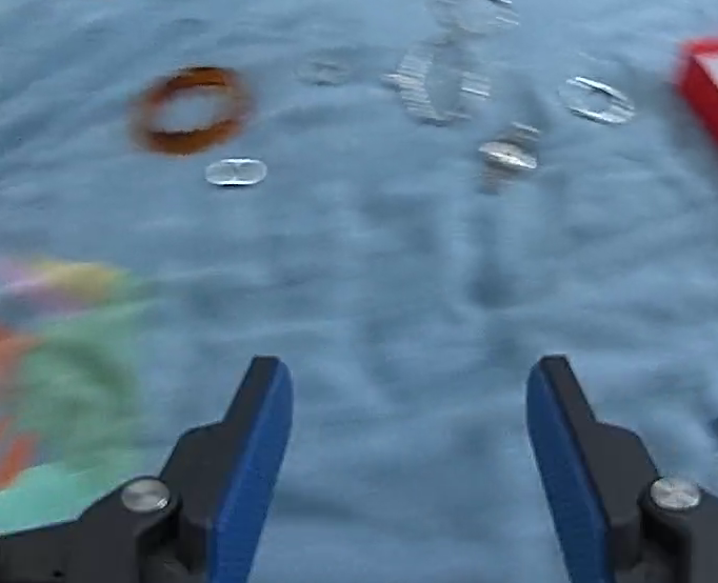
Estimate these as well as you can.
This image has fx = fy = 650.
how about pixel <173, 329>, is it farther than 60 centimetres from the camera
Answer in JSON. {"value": false}
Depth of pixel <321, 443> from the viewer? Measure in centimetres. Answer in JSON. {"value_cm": 28.3}
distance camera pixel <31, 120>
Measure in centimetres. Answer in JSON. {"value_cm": 39.7}
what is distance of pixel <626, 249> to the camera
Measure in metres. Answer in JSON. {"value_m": 0.326}
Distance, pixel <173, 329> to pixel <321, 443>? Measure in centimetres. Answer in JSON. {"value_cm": 9.5}
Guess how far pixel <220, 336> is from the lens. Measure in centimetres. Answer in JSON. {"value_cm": 31.5}
